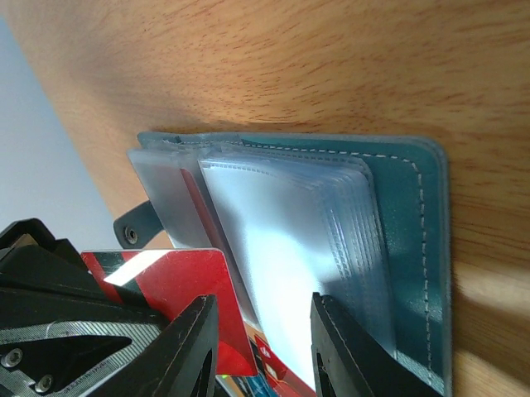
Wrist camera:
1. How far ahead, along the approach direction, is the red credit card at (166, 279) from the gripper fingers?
24 mm.
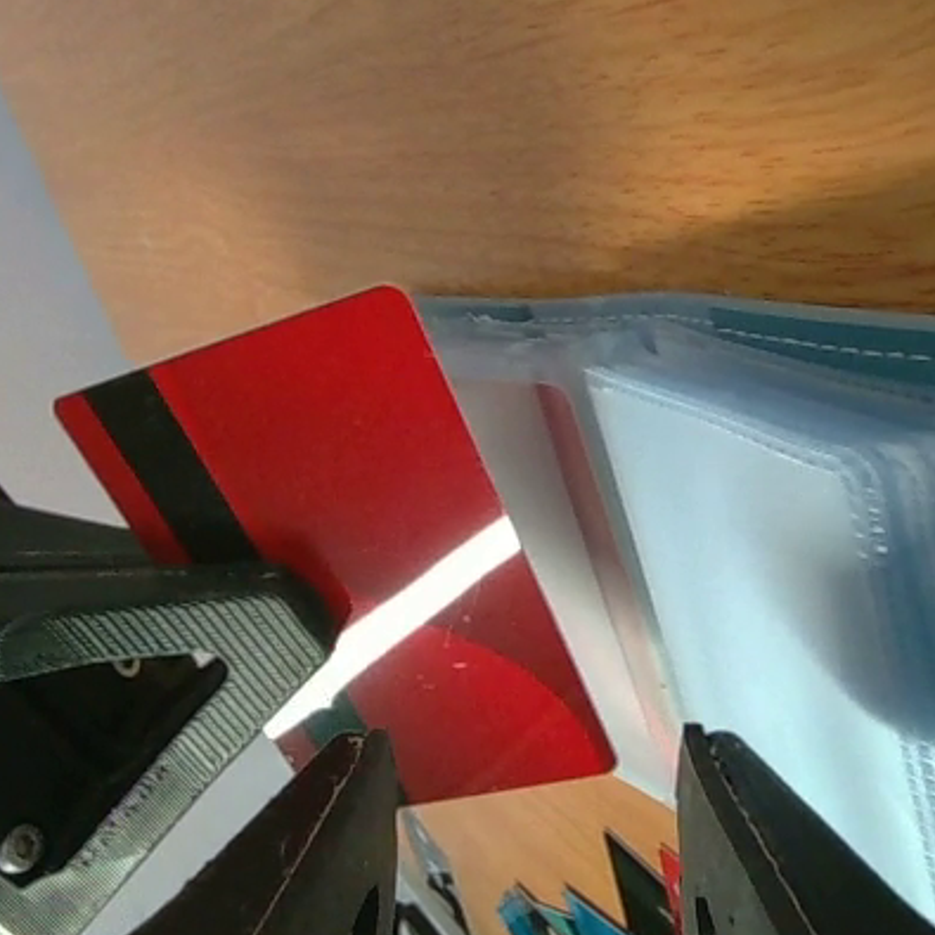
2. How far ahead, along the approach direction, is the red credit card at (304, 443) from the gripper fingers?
39 mm.
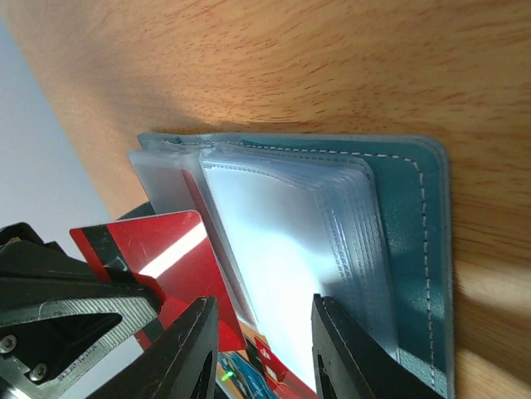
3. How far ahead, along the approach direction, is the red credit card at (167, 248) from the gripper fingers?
35 mm.
